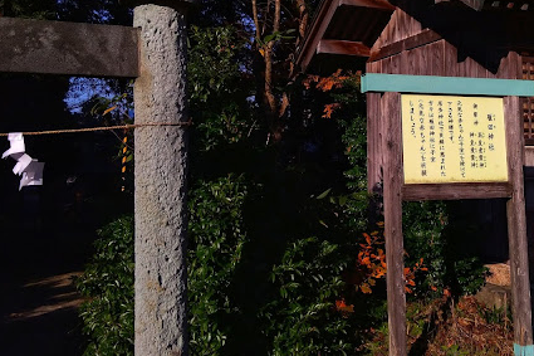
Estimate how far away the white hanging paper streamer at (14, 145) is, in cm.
373.6
